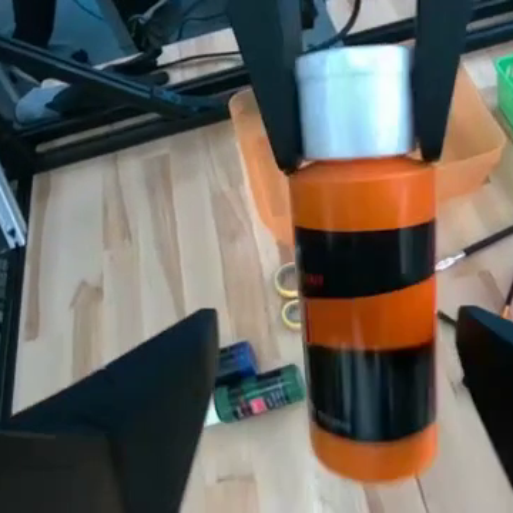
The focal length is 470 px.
The cylindrical orange bottle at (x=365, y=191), compared to the orange tray at (x=475, y=136), appears on the left side in the image.
In terms of distance from the viewer, the orange tray at (x=475, y=136) is, compared with the cylindrical orange bottle, farther.
